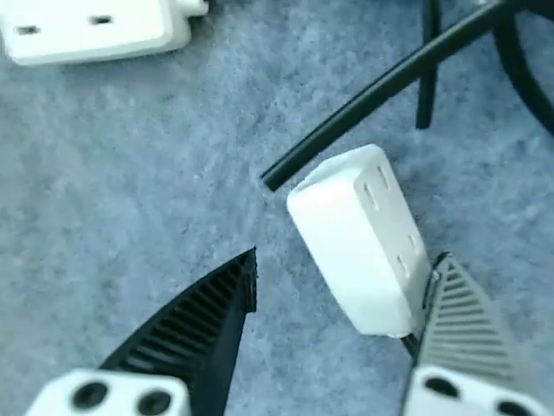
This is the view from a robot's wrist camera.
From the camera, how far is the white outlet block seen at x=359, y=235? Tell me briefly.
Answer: It's roughly 10.3 centimeters from the lens.
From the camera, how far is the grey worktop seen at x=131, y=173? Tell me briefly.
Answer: It's roughly 13.9 centimeters from the lens.
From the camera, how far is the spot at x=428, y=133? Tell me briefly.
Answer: It's roughly 11.9 centimeters from the lens.
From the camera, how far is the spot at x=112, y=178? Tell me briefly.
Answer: It's roughly 14.1 centimeters from the lens.
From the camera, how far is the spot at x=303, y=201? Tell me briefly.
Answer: It's roughly 10.4 centimeters from the lens.
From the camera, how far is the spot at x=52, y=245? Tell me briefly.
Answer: It's roughly 15.4 centimeters from the lens.
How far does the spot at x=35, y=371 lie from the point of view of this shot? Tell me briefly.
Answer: Roughly 17.6 centimeters from the viewpoint.
